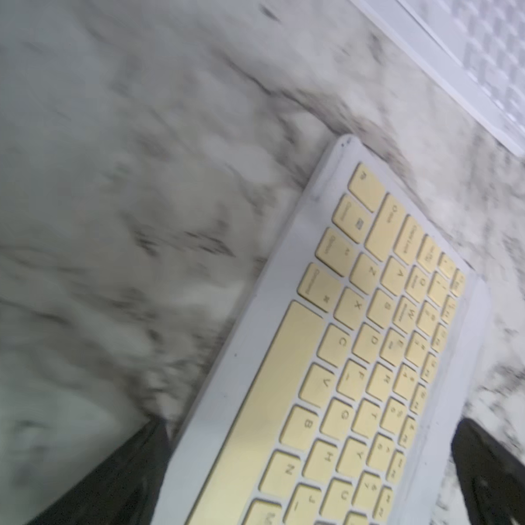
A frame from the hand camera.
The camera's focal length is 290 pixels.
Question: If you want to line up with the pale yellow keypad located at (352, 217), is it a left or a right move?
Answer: right

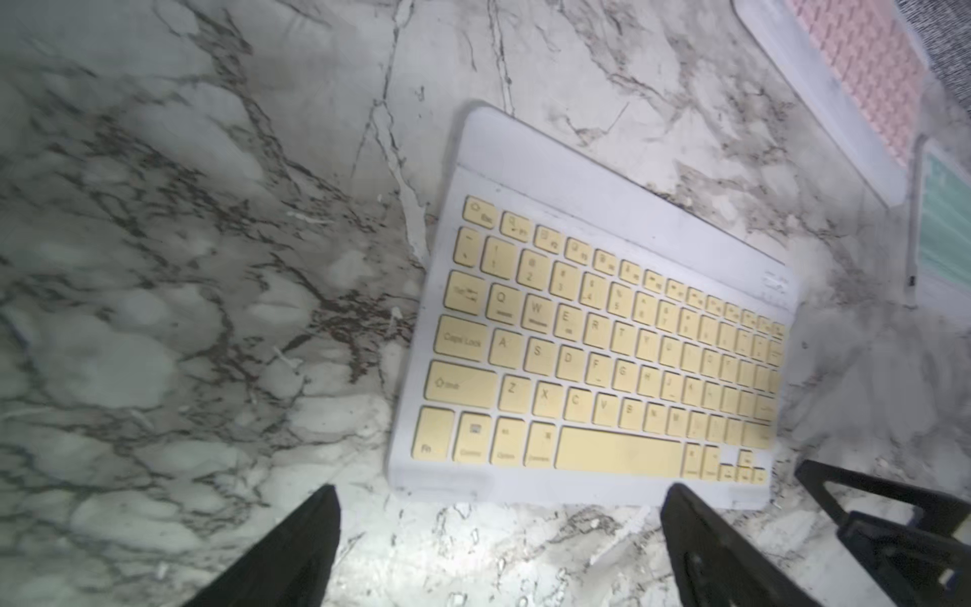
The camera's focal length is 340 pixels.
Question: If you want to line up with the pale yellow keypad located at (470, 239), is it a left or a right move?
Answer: left

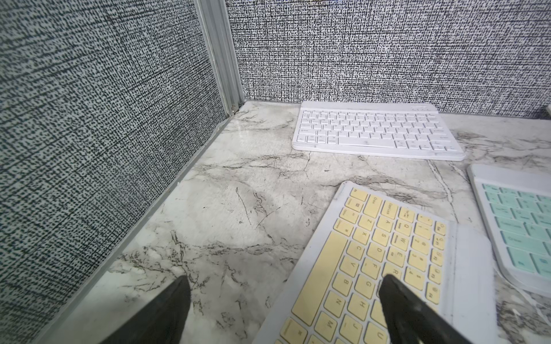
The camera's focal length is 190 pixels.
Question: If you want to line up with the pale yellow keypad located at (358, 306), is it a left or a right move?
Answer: right

